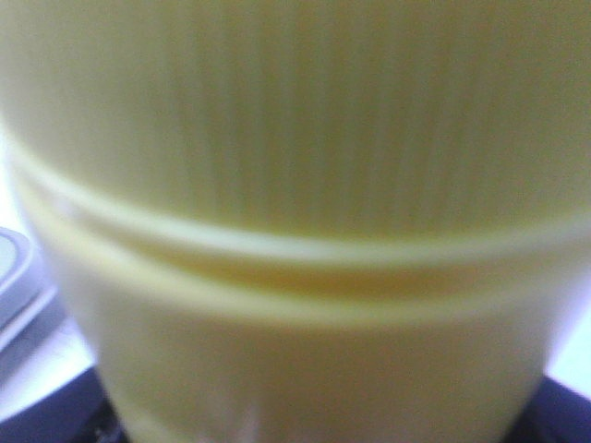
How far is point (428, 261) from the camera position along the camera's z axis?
0.26m

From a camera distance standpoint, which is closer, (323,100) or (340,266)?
(323,100)

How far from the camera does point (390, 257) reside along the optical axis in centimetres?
25.0

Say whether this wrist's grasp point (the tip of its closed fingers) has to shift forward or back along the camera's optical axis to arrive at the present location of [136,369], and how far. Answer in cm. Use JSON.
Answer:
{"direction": "back", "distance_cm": 2.9}

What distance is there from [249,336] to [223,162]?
0.443 ft

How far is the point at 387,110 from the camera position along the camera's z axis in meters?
0.21

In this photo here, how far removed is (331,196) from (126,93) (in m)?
0.11

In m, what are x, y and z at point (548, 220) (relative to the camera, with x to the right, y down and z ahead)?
(0.156, 0.006, 0.279)

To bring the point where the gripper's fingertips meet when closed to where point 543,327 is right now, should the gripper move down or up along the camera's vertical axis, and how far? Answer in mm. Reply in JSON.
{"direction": "down", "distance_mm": 35}

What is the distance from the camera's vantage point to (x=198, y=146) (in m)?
0.22

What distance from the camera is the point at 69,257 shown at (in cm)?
26.7

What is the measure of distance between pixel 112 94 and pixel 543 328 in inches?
10.52

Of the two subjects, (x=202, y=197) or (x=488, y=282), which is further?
(x=488, y=282)

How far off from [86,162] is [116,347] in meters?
0.16

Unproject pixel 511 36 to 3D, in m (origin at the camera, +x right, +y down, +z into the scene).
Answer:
(0.100, -0.080, 0.210)

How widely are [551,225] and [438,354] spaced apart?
179mm

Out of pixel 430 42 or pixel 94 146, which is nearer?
pixel 430 42

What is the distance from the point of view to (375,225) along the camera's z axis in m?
0.25

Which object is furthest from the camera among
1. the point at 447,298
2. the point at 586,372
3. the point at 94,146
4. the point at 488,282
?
the point at 488,282

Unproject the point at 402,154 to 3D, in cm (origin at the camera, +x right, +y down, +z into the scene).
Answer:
(5.4, -2.8, 22.4)

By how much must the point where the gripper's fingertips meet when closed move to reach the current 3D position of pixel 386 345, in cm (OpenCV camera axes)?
(1.5, -0.6, -2.8)

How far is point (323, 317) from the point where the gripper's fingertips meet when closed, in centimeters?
2.9

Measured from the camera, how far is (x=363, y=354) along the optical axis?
97 millimetres

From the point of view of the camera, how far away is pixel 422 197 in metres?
0.24

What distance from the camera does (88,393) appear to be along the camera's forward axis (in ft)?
0.23

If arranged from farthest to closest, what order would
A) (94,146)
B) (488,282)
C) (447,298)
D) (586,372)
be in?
(488,282) → (94,146) → (586,372) → (447,298)

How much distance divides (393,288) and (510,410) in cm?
15.3
